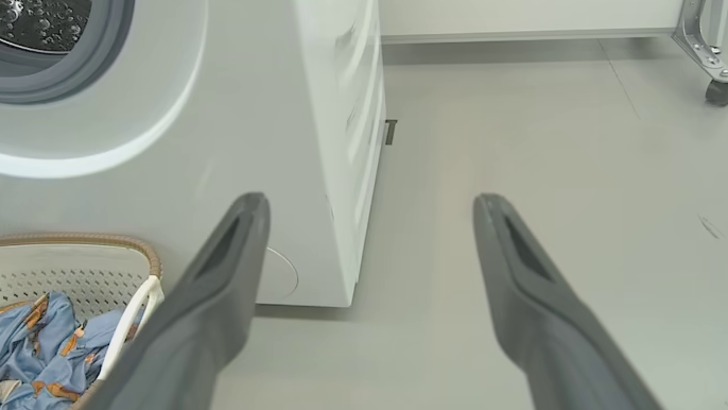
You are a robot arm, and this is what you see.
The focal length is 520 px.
Would the point at (133, 289) be more than 100 centimetres from the camera in this shot? Reply YES or NO.
Answer:
NO
I want to know how far the point at (455, 257) is from the camera. Use centimetres. Answer in a sentence.
Answer:
Relative to the camera, the point at (455, 257) sits at a depth of 69.0 centimetres.
Estimate the camera's range to the point at (464, 279). Use centimetres. Answer in a sentence.
Answer:
The camera is separated from the point at (464, 279) by 65.6 centimetres.
From the camera's point of view, is the point at (49, 110) more than 90 centimetres away? Reply YES or NO.
Answer:
NO
I'd like to know which is nearer the camera: the point at (720, 151) or the point at (408, 96). Answer in a sentence.
Answer:
Between the point at (720, 151) and the point at (408, 96), the one more in the foreground is the point at (720, 151).
Measure the point at (464, 279) to the point at (720, 151), straight line. Use centimetres. Answer in a sentence.
Answer:
The 3D distance between the point at (464, 279) and the point at (720, 151) comes to 49.1 centimetres.
Calculate the distance from the point at (455, 257) to the point at (49, 110). Use centimetres. Answer in a sentence.
Answer:
Measured point to point, the point at (455, 257) and the point at (49, 110) are 49.5 centimetres apart.
What is the distance between the camera and the point at (431, 133), in centimetres? Answer in a sentence.
Answer:
The image puts the point at (431, 133) at a depth of 92.3 centimetres.
